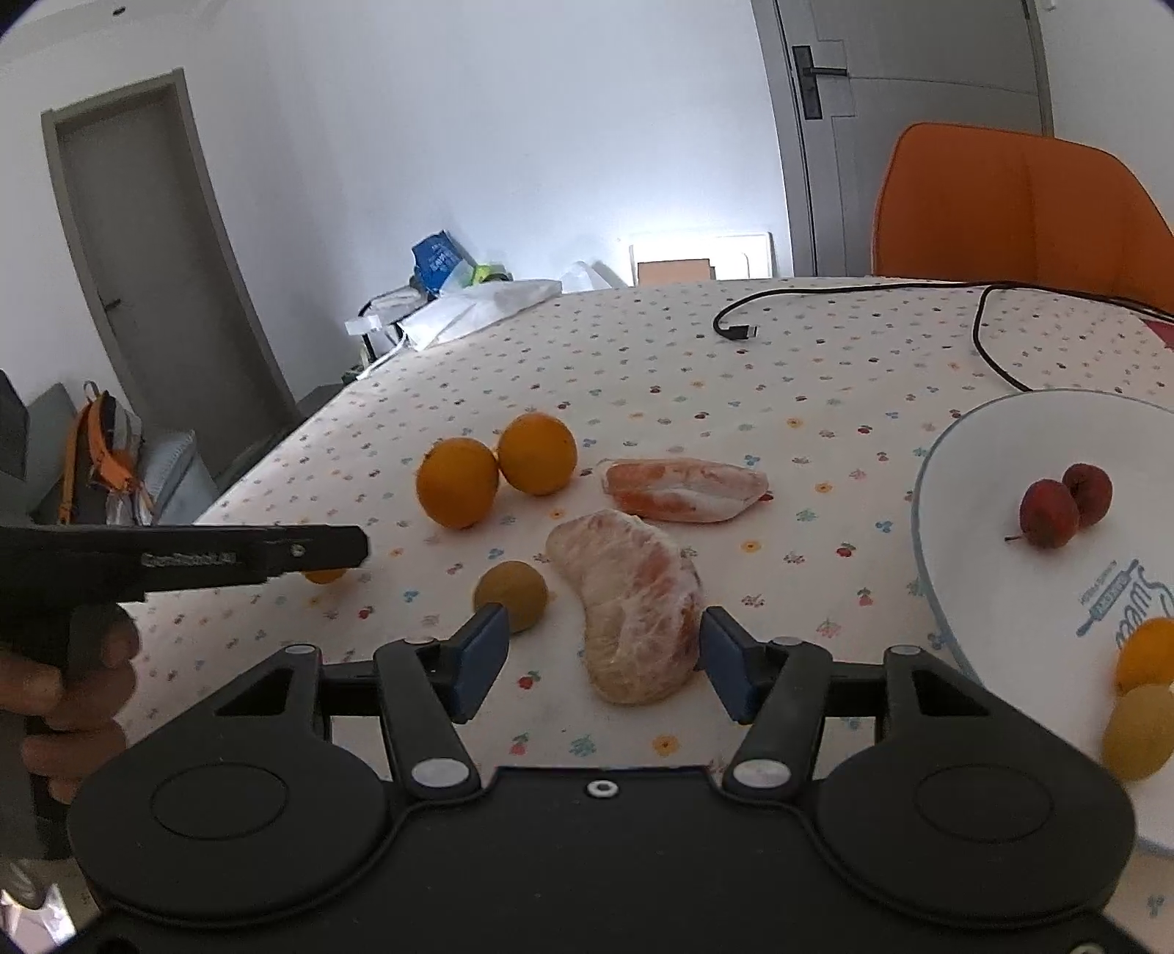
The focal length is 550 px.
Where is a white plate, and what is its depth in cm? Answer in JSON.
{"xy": [1033, 624], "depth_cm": 13.4}
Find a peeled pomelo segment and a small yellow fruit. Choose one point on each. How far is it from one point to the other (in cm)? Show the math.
Peeled pomelo segment: at (633, 581), depth ≈ 17.7 cm
Small yellow fruit: at (511, 584), depth ≈ 18.8 cm
Difference across the image ≈ 4.2 cm
Depth difference = 18.8 - 17.7 = 1.1 cm
Total distance = √(difference across the image² + depth difference²) = √(4.2² + 1.1²) = 4.3 cm
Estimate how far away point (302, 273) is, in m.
2.14
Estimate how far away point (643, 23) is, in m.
1.20
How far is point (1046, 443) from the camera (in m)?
0.17
